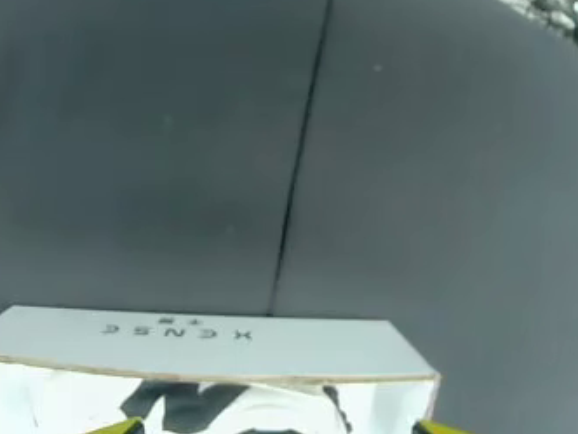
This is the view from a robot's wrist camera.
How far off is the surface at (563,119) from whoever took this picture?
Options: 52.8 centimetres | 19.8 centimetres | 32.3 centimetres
32.3 centimetres
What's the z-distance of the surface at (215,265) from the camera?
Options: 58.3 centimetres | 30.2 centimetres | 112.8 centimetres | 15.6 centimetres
30.2 centimetres
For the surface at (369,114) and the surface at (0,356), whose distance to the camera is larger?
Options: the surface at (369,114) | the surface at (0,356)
the surface at (369,114)
